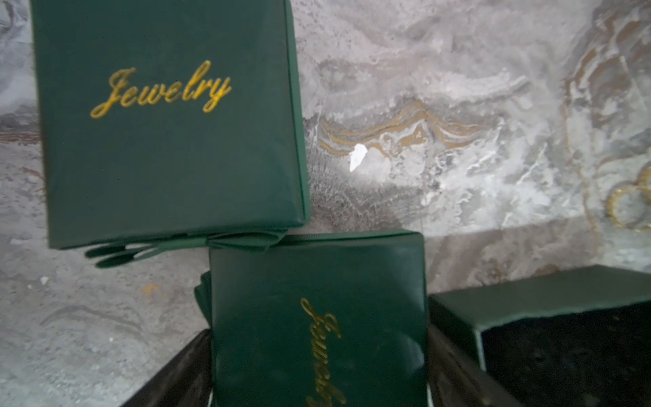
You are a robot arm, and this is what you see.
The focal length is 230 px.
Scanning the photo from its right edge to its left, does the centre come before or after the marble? After.
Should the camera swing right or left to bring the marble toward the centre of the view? Right.
